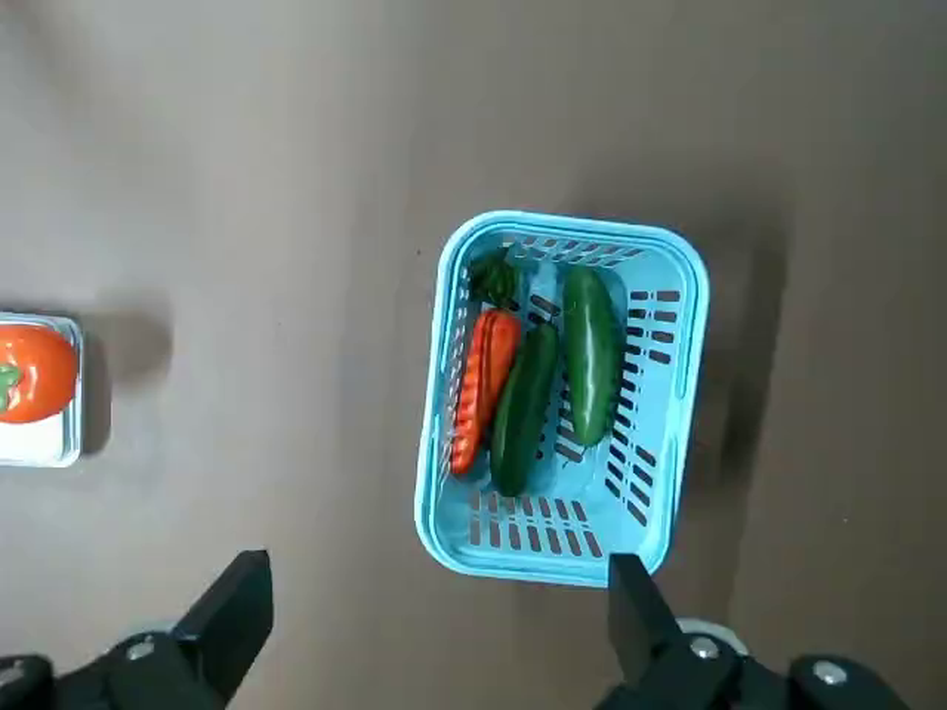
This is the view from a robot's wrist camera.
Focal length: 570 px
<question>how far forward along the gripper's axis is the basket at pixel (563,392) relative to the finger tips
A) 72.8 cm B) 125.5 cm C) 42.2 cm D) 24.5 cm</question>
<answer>C</answer>
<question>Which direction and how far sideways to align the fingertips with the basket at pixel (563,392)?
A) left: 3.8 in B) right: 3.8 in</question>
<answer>B</answer>
